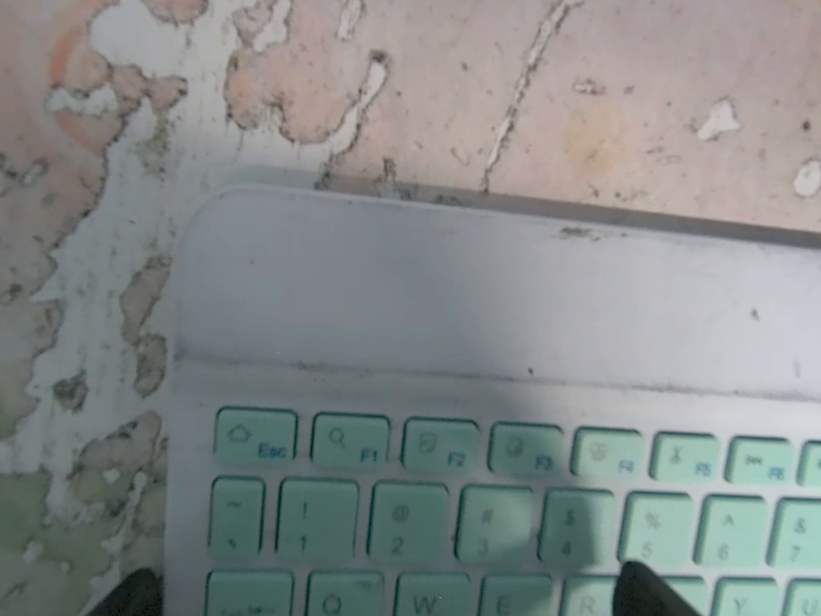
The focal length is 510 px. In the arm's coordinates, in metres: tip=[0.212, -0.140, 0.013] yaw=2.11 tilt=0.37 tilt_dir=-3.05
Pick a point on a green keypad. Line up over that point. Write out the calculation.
Green keypad: pixel (523, 456)
Spot straight below the gripper: (394, 557)
Offset right in the image ≈ 0.024 m
Offset up in the image ≈ 0.018 m
Image right, in the arm's axes = (cos(yaw), sin(yaw)) = (cos(2.11), sin(2.11)) = (-0.513, 0.858)
Image up, in the arm's axes = (-sin(yaw), cos(yaw)) = (-0.858, -0.513)
Move = offset right · image right + offset up · image up = 0.024 · (-0.513, 0.858) + 0.018 · (-0.858, -0.513) = (-0.028, 0.011) m
Goal = tip + move = (0.212, -0.140) + (-0.028, 0.011) = (0.184, -0.129) m
Length of the move = √((-0.028)² + 0.011²) = 0.030 m
Lined up to begin with (within 0.02 m)? 0.030 ≥ 0.02, so no
